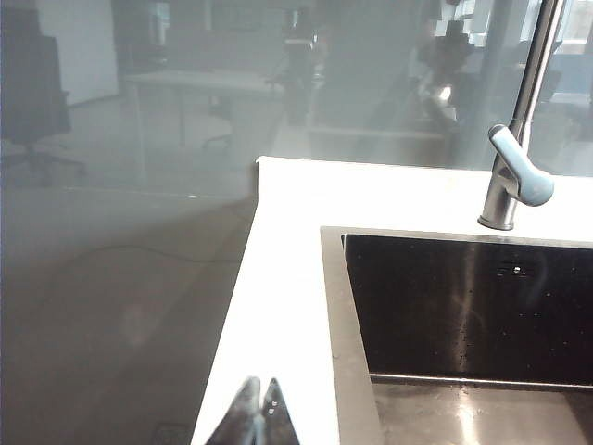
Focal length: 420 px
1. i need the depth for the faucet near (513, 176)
Roughly 49.0 centimeters
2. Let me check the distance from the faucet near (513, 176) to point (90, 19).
Roughly 56.0 centimeters
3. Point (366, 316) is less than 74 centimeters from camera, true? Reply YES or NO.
YES
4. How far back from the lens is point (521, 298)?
Roughly 52.6 centimeters
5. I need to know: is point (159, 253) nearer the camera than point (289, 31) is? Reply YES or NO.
NO
